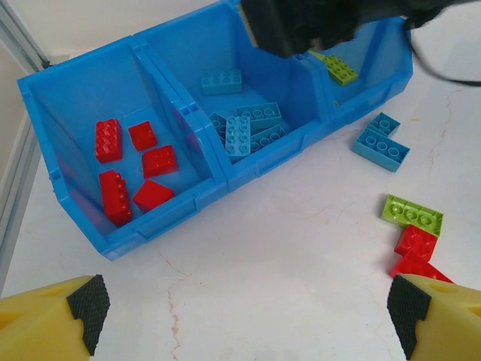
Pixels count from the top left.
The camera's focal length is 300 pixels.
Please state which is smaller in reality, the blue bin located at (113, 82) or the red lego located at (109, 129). The red lego
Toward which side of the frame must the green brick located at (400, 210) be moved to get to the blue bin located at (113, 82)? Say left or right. Left
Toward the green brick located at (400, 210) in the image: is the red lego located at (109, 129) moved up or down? Down
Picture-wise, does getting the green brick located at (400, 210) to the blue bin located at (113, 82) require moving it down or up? Up
